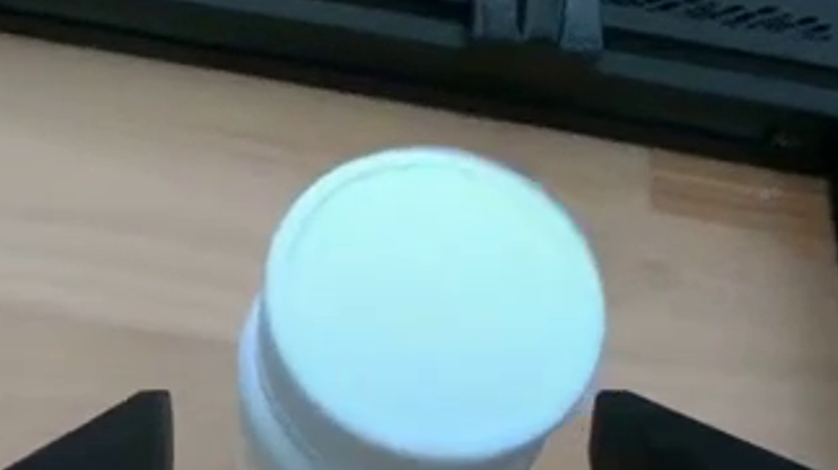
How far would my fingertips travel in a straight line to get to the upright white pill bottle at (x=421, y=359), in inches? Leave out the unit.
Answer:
1.2
